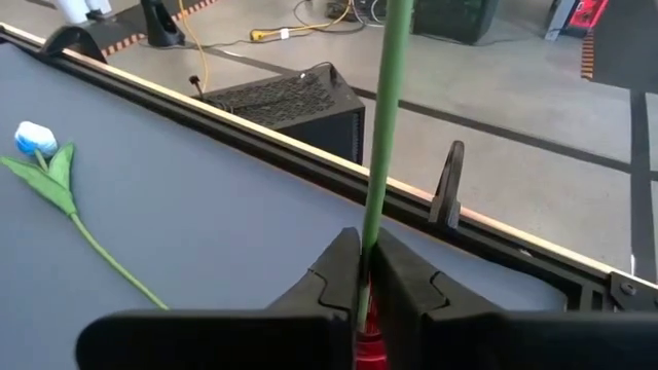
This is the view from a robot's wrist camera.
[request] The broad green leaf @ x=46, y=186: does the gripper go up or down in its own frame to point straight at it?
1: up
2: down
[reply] 2
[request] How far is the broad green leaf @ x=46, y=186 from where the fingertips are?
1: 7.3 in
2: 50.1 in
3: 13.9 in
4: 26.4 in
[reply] 3
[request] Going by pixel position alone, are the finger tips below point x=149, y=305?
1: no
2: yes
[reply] 1
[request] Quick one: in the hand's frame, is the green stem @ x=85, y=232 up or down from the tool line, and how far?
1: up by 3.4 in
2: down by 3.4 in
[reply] 2
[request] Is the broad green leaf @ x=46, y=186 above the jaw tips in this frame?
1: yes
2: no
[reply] 1
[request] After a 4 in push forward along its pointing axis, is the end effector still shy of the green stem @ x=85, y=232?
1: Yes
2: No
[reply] 1
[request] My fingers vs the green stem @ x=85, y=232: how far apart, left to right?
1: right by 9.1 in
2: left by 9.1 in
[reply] 2
